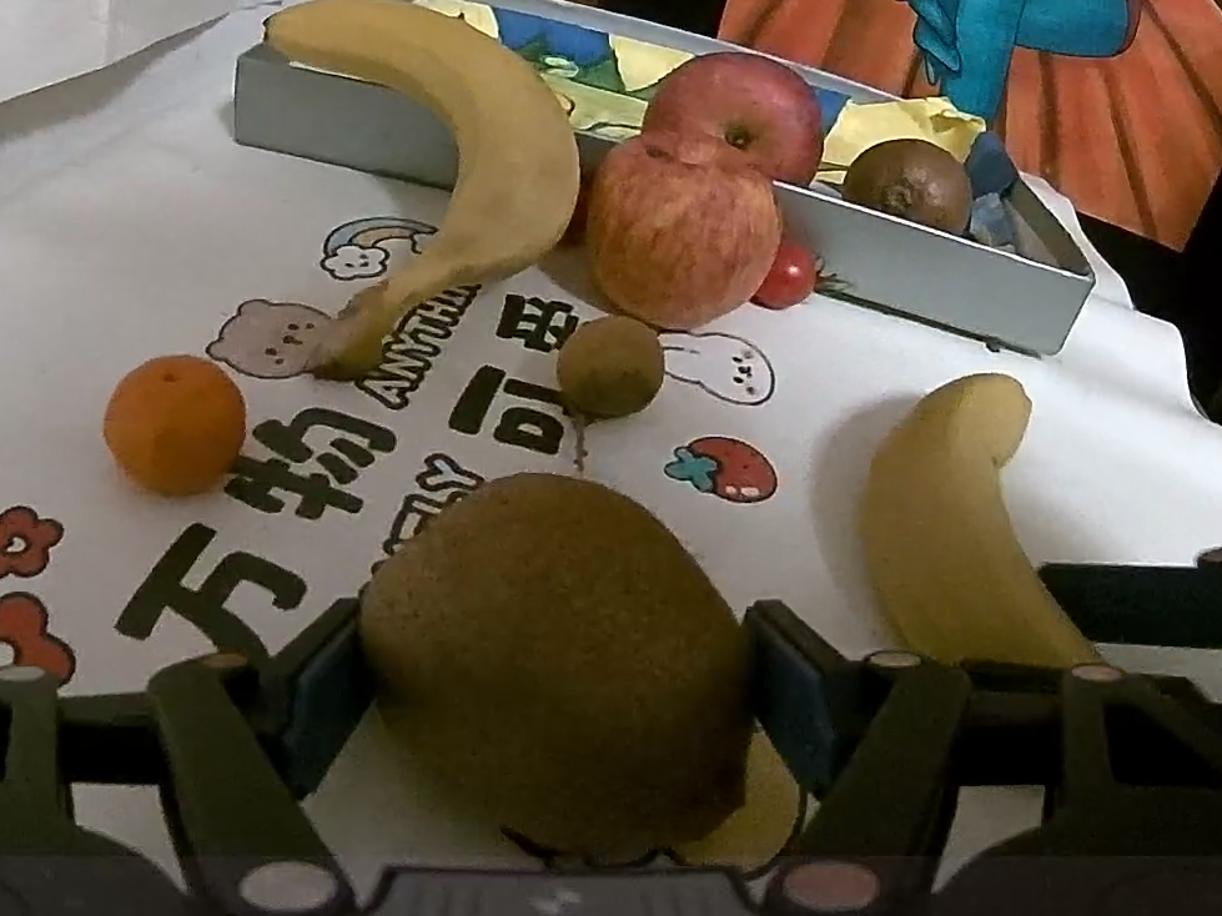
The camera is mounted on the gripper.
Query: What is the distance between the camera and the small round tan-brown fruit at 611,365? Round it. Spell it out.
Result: Twenty-four centimetres
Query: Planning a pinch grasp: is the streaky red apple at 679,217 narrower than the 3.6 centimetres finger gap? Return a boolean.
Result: False
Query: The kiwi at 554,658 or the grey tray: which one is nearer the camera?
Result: The kiwi
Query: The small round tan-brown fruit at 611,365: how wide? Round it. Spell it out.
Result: Three centimetres
